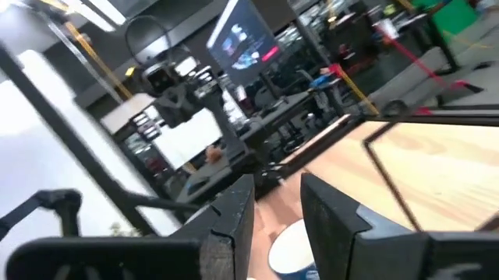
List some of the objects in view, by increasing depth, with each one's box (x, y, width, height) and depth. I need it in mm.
- white and blue cup: [268, 219, 52, 61], 266 mm
- black monitor: [207, 0, 73, 86], 1236 mm

